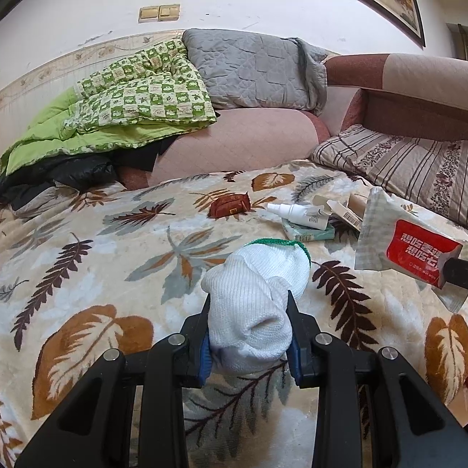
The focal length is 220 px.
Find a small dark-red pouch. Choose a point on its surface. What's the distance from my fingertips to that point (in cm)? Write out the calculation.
Where the fingertips would meet: at (250, 298), depth ~ 13.1 cm
Small dark-red pouch: at (230, 207), depth ~ 38.5 cm
Ahead = object depth - fingertip depth = 38.5 - 13.1 = 25.4 cm
Right of the fingertips ~ -3.5 cm
Down from the fingertips ~ -9.2 cm
Straight-line distance = sqrt(ahead**2 + right**2 + down**2) = sqrt(25.4**2 + (-3.5)**2 + (-9.2)**2) = 27.2 cm
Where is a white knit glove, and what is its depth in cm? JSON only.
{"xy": [255, 299], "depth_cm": 8.3}
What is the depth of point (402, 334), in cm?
17.2
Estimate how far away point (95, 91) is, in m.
0.493
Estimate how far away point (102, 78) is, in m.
0.483
